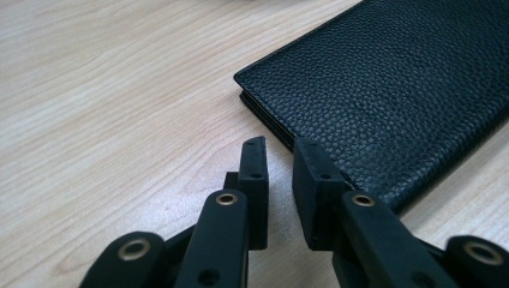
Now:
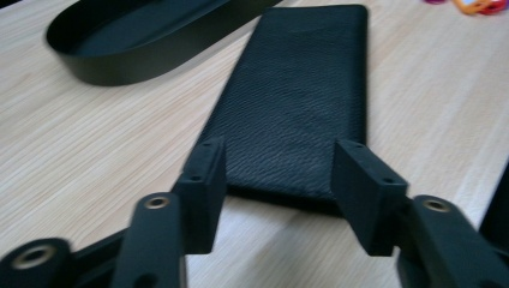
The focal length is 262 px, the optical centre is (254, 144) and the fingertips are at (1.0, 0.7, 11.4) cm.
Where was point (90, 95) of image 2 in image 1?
[211, 4]
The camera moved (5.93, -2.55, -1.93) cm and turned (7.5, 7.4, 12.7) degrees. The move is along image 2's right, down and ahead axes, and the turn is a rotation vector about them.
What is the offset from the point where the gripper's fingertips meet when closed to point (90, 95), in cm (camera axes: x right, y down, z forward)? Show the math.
Match in image 1: (211, 4)
Lens distortion: small
With the camera's turn undone = (211, 4) rotated by (-7.5, -7.4, -12.7) degrees = (153, 57)
Parallax in x = 153 - 90 = 63 px
Pixels from centre = 153 - 254 = -101 px
Depth = (focal length * move right - pixels from centre * move ahead) / parallax = (262 * 5.93 - (-101) * (-1.93)) / 63 = (1553.66 - 194.93) / 63 = 1358.73 / 63 = 21.6 cm
Right of the camera ~ -13.7 cm
Down from the camera ~ -4.1 cm
From the fingertips = (right, down, depth) - fingertips = (-13.7, -4.1, 21.6) - (1.0, 0.7, 11.4) = (-14.7, -4.8, 10.2) cm
Would the fingertips close on that exact spot? no
